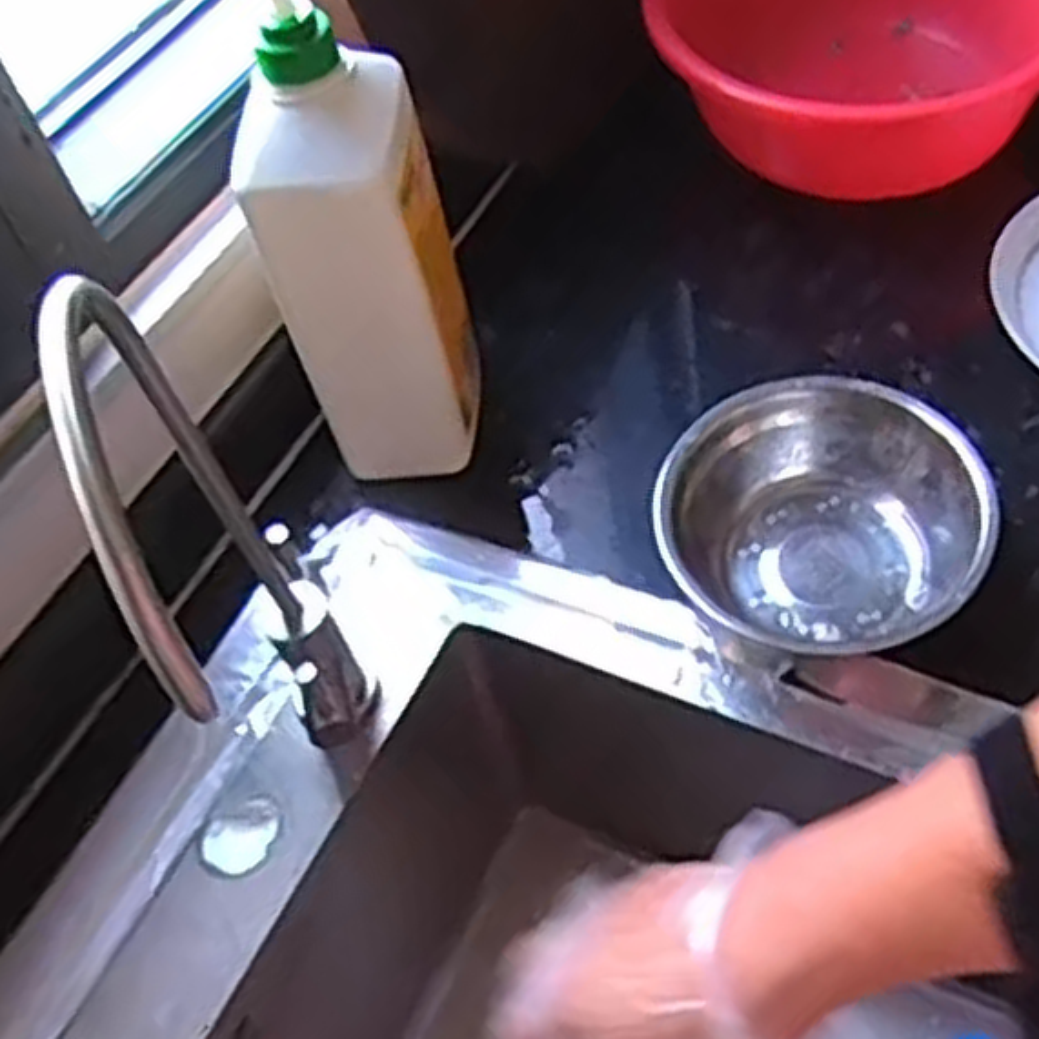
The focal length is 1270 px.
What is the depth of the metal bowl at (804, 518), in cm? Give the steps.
Opposite edges: (651, 518), (999, 518)
Physical size: about 17.3 cm
Size in the image = 999 - 651 = 348 px
Distance from the camera = focal length * physical size / size in the image = 1270 * 17.3 / 348 = 63.1 cm
